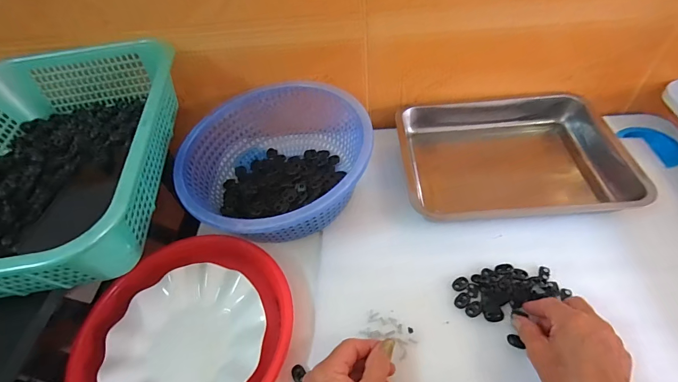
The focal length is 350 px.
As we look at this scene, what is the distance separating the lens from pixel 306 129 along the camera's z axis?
0.611 m

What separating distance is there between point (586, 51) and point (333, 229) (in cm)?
49.7

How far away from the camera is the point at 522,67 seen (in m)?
0.581

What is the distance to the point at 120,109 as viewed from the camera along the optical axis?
1.789 feet

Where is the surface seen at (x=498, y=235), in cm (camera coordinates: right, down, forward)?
(21.6, 6.0, 46.6)

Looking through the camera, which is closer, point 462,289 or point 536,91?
point 462,289

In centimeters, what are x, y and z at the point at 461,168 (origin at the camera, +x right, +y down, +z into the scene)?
(19.9, -3.7, 56.2)

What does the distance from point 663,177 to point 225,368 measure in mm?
664

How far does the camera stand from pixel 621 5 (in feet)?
1.653

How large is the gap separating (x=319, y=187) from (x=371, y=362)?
9.01 inches

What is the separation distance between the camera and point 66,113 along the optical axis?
0.569 meters

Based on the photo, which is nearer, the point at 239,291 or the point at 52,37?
the point at 239,291

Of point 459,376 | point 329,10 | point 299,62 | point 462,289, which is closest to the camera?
point 459,376

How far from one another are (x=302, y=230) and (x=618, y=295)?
398mm

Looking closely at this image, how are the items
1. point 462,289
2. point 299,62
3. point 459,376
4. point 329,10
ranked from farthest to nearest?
1. point 299,62
2. point 329,10
3. point 462,289
4. point 459,376

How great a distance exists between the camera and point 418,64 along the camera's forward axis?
56.2 cm

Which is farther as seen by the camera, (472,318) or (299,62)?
(299,62)

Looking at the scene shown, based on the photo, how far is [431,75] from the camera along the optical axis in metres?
0.577

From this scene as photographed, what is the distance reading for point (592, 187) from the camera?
514 mm

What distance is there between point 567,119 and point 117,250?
0.679 meters

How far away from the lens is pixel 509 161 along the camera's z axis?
22.07 inches

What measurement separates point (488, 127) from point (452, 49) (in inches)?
6.36

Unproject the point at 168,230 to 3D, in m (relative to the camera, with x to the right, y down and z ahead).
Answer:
(-0.328, 0.077, 0.671)
